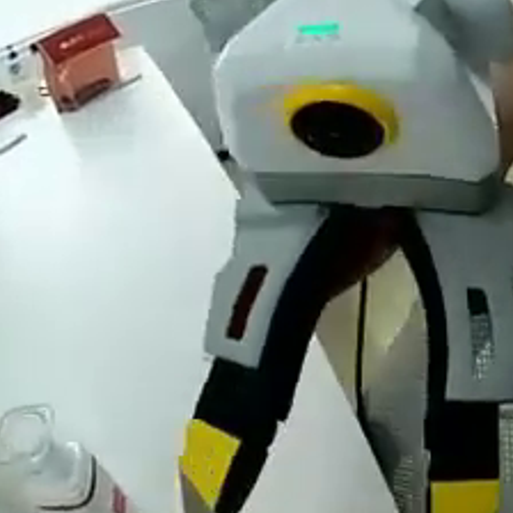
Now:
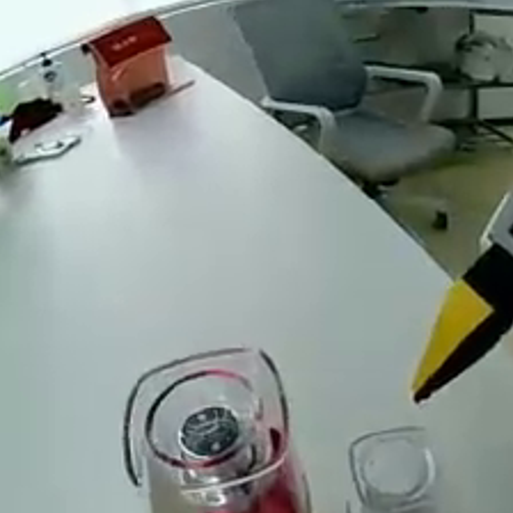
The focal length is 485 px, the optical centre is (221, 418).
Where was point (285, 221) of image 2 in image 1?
[157, 221]
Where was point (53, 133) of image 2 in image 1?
[5, 129]
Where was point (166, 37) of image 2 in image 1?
[114, 34]
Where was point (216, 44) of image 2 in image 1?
[178, 35]
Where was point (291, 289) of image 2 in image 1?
[138, 287]
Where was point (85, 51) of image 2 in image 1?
[34, 50]
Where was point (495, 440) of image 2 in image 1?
hidden
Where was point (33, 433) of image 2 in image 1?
out of view
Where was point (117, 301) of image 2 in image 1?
[5, 297]
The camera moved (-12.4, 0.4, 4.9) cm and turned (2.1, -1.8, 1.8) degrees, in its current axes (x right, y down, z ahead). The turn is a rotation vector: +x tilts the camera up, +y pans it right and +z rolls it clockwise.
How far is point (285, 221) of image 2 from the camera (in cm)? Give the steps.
Match in image 1: (157, 221)
Lens distortion: too large to triangulate
Depth ≈ 45.6 cm
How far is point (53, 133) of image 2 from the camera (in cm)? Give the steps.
Match in image 1: (5, 129)
Lens distortion: too large to triangulate
Depth ≈ 94.4 cm
